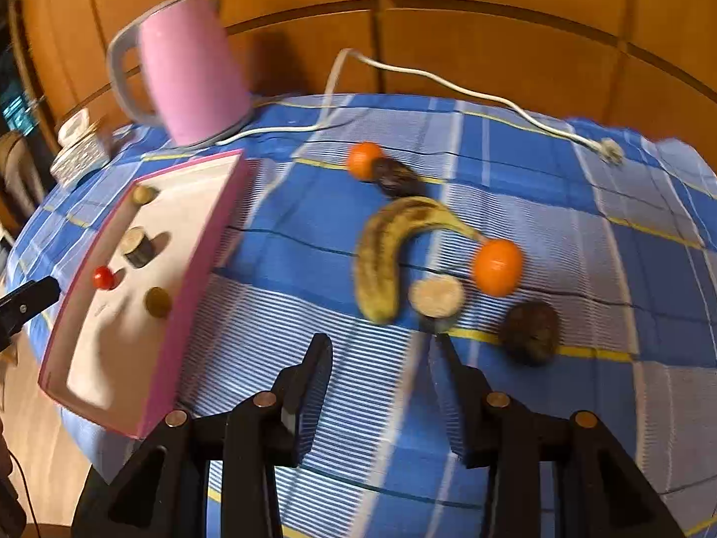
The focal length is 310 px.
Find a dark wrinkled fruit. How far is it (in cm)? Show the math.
Pixel: (396, 180)
Edge pixels: (373, 179), (417, 175)
Apparent size = √((417 − 373)² + (179 − 175)²) = 44 px
Real size ≈ 4.0 cm
Depth = focal length × real size / apparent size = 310 × 4.0 / 44 = 28.2 cm
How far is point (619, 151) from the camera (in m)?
0.297
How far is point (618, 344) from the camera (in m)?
0.172
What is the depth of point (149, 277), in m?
0.232
